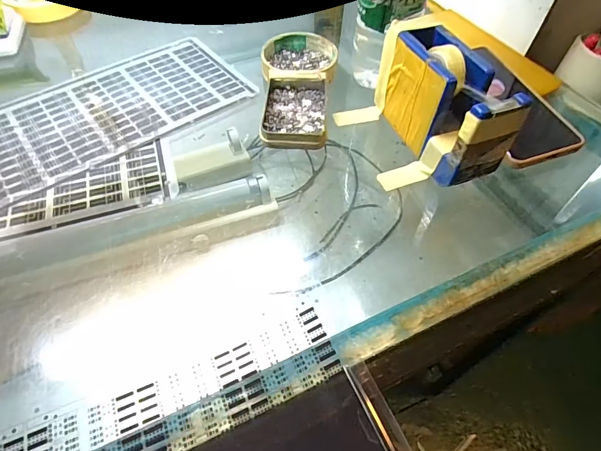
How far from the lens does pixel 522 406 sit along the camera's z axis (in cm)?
95.4

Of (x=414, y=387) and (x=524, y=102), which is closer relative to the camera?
(x=524, y=102)

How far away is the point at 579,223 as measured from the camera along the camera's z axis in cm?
30.3

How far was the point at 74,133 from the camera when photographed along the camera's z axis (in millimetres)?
357

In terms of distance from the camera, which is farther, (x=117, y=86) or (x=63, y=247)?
(x=63, y=247)

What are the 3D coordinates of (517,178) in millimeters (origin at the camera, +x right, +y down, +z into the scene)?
(307, -66, 537)

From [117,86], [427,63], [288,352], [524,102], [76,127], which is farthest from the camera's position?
[117,86]

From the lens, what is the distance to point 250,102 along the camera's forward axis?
401mm

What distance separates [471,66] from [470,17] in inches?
9.74

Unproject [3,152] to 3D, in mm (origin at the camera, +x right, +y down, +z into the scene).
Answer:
(-267, -66, 342)

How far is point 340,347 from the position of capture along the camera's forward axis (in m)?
0.25

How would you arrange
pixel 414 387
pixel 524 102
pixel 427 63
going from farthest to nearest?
pixel 414 387, pixel 427 63, pixel 524 102

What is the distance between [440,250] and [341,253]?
12.4 cm

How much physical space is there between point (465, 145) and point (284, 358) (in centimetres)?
19.7

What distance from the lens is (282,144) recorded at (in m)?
0.34

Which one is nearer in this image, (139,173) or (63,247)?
(139,173)

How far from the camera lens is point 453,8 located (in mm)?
504

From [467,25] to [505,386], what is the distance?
0.88 m

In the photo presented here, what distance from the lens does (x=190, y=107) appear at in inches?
15.04

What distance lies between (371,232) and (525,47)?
275mm

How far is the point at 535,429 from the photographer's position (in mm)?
918

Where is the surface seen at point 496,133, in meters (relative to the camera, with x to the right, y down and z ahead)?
(0.142, -0.067, 0.275)

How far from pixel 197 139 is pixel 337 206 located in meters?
0.25
